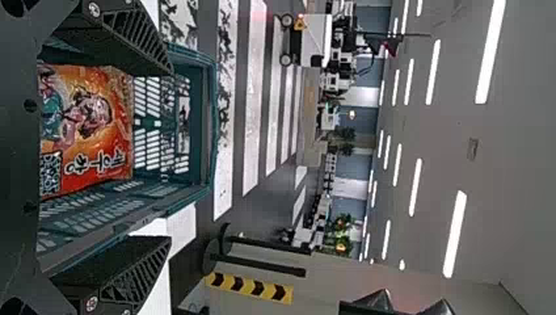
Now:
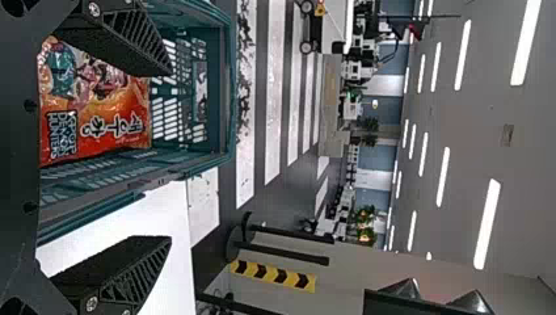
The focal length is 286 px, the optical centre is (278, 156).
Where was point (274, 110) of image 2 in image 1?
[253, 122]
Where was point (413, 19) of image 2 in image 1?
[388, 36]
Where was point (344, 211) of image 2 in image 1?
[321, 220]
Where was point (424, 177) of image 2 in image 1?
[397, 187]
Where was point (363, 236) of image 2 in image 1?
[340, 245]
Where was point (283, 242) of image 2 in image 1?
[261, 253]
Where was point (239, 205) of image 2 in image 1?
[216, 217]
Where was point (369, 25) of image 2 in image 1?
[346, 39]
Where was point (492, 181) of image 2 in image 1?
[459, 193]
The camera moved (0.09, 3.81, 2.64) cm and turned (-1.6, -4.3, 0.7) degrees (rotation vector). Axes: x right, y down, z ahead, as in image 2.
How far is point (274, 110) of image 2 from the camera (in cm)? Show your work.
Match in image 1: (253, 122)
Lens distortion: small
Without the rotation = (253, 122) rotated by (1.6, 4.3, -0.7) degrees = (274, 114)
Parallax in y = 114 − 110 = 4 px, too small to triangulate
Depth ≈ 336.7 cm
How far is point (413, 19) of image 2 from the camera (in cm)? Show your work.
Match in image 1: (388, 36)
Lens distortion: small
Without the rotation = (388, 36) rotated by (1.6, 4.3, -0.7) degrees = (413, 21)
Parallax in y = 21 − 19 = 2 px, too small to triangulate
Depth ≈ 540.1 cm
